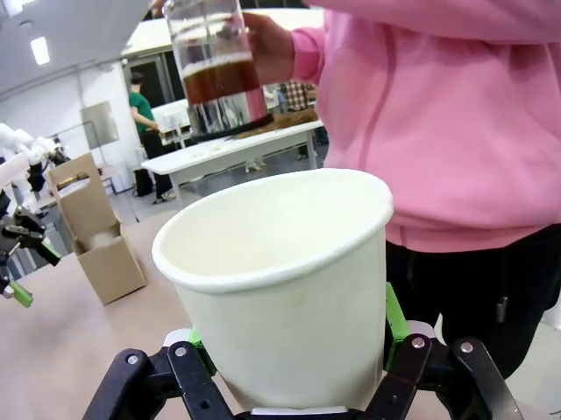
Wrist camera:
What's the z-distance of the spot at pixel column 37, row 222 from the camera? Depth: 37.6 cm.
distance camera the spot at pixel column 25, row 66 330.2 cm from the camera.
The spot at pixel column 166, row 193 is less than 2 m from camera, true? No
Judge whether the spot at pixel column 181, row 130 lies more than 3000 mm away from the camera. Yes
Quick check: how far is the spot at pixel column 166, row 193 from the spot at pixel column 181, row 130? Around 125.1 cm.
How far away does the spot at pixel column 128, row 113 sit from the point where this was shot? The spot at pixel column 128, row 113 sits about 561.7 cm away.
